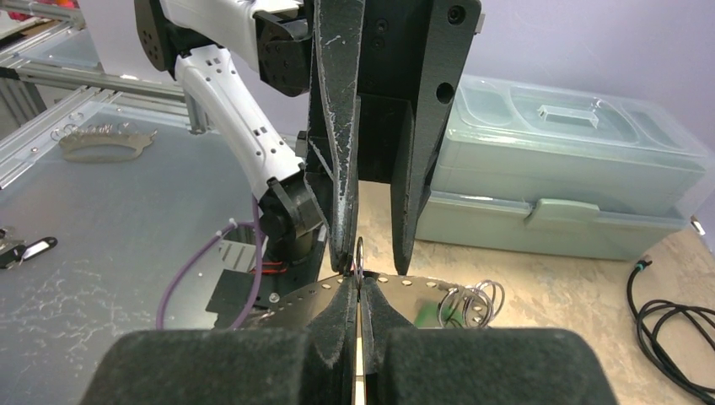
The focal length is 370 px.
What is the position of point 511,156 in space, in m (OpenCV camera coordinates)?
(0.193, -0.067, 0.479)

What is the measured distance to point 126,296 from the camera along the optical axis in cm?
46.2

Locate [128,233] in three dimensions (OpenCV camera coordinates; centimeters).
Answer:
(-34.5, 3.8, 53.1)

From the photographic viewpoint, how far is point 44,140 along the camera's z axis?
2.110 ft

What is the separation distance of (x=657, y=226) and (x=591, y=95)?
8.90 inches

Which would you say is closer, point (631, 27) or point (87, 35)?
point (631, 27)

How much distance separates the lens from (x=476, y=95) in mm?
534

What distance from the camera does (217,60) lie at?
1.461 ft

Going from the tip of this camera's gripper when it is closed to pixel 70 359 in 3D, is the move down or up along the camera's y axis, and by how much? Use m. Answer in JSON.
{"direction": "down", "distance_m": 0.143}

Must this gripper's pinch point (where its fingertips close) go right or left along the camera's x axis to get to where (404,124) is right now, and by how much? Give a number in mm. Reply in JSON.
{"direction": "right", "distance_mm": 22}

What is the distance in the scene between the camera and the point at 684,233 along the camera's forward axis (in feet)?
2.340

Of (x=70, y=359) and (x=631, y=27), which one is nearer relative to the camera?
(x=70, y=359)

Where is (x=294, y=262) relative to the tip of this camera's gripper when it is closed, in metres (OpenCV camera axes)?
(-0.097, 0.052, 0.370)

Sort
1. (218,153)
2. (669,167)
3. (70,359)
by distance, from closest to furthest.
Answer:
(70,359)
(669,167)
(218,153)

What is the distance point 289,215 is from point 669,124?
0.585 meters

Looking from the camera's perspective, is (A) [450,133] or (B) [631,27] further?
(B) [631,27]

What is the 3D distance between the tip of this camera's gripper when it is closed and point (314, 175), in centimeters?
7.0

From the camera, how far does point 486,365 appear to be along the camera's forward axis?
1.27 inches

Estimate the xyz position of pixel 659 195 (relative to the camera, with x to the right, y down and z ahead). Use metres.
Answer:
(0.426, -0.017, 0.522)

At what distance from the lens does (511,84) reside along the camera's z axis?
0.581 meters

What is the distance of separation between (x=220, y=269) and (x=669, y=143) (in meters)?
0.652

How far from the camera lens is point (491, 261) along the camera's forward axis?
23.26 inches

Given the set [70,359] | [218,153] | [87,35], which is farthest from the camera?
[87,35]

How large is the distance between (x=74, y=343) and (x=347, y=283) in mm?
457

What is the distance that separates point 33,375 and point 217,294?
19.5cm

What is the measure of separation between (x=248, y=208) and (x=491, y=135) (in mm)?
384

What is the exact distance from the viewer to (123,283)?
47.4cm
